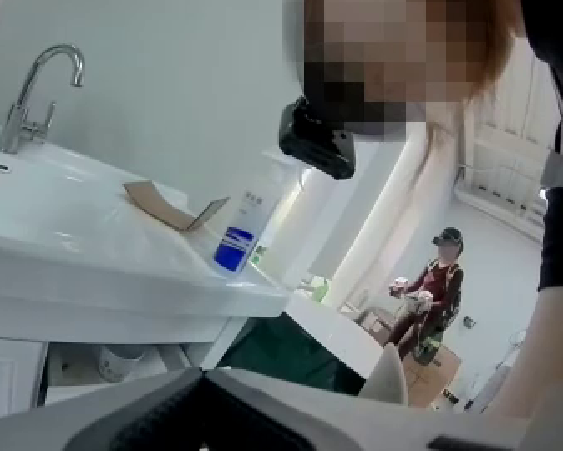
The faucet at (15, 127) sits 13 in from the camera.
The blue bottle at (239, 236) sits 17 in from the camera.
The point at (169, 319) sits 13 in from the camera.
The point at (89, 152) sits 25 in from the camera.
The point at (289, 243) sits 59 in from the camera.
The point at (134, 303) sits 9 in from the camera.
